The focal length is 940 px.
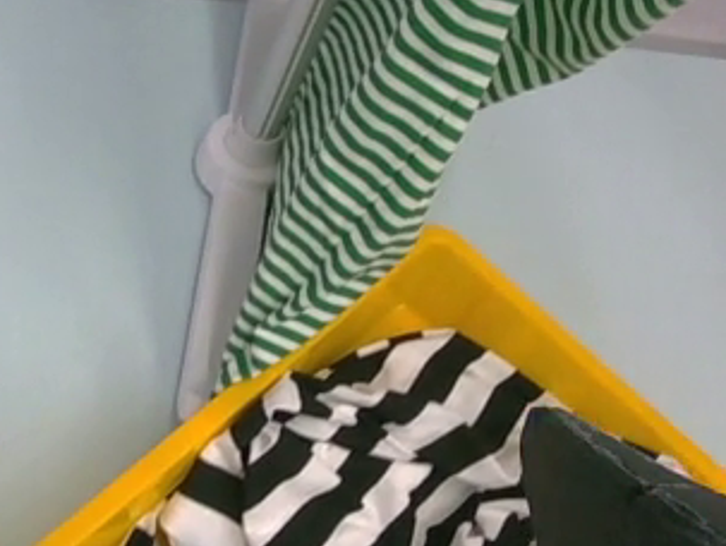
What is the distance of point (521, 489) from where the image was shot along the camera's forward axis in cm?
47.6

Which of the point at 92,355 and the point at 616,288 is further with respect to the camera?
the point at 616,288

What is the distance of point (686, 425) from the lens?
586mm

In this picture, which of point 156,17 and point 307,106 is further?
point 156,17

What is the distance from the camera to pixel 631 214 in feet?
2.201

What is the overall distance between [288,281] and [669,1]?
0.196 metres

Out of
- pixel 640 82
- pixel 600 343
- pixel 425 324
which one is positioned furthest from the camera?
pixel 640 82

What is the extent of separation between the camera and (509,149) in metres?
0.670

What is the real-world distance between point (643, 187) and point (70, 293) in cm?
40.9

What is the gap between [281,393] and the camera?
0.441 m

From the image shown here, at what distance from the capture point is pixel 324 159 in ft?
1.316

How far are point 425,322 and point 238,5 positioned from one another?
0.919 ft

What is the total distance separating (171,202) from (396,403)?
19.3cm

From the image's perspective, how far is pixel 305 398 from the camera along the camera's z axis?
0.448 m

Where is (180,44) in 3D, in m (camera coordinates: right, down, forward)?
(-0.124, -0.155, 0.631)

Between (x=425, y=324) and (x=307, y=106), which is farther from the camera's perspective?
(x=425, y=324)

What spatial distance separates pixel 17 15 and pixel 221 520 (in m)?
0.373

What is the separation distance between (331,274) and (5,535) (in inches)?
7.82

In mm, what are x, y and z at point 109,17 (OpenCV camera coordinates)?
(-172, -172, 625)

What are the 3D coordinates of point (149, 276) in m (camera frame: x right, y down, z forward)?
(-0.122, 0.002, 0.526)

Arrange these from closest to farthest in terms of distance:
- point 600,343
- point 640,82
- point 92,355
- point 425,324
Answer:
1. point 92,355
2. point 425,324
3. point 600,343
4. point 640,82

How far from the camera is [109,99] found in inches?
23.11

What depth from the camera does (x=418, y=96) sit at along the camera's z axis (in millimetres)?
375
